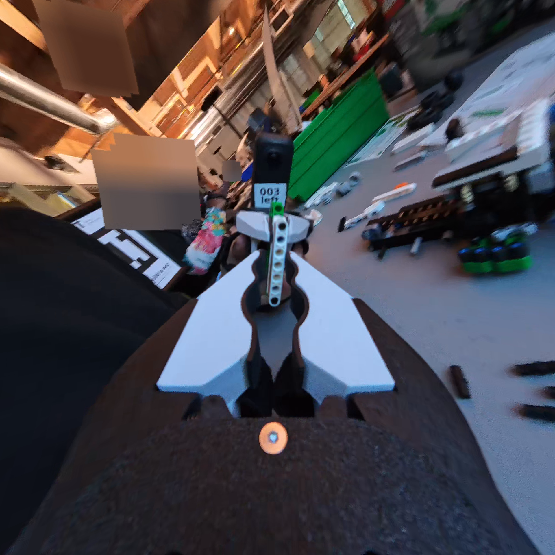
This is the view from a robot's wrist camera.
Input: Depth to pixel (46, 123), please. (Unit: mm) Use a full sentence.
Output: The distance from the camera to pixel (46, 123) is 3040 millimeters.
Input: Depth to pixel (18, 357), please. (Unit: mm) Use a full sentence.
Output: The distance from the camera to pixel (18, 357) is 187 millimeters.
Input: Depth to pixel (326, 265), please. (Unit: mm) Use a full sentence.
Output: The distance from the camera to pixel (326, 265) is 302 millimeters.
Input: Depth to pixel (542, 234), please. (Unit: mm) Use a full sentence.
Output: The distance from the camera to pixel (542, 234) is 145 millimeters.
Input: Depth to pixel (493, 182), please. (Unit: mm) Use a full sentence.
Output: The distance from the camera to pixel (493, 182) is 136 millimeters.
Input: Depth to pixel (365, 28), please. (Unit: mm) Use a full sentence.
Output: The distance from the camera to pixel (365, 28) is 4057 millimeters.
